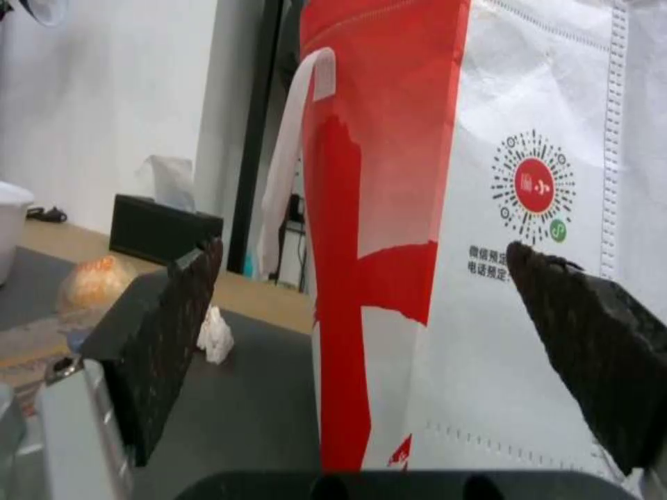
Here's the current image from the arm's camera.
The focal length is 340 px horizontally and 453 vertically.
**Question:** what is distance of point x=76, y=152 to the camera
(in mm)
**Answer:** Roughly 870 millimetres.

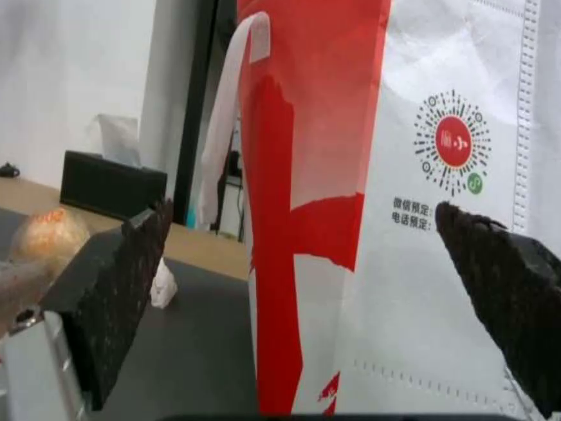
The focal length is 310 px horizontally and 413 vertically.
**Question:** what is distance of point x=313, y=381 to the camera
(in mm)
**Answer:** Roughly 177 millimetres.

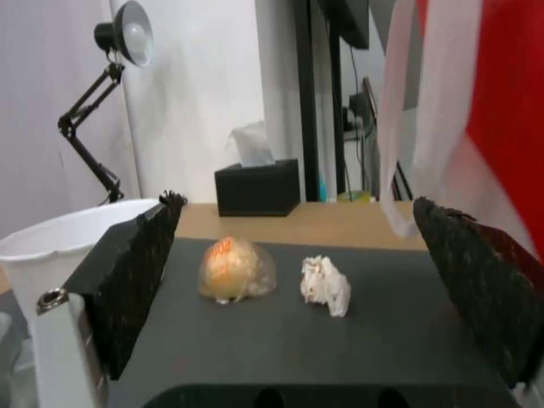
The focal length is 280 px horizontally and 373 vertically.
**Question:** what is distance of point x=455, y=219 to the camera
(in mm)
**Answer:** Roughly 99 millimetres.

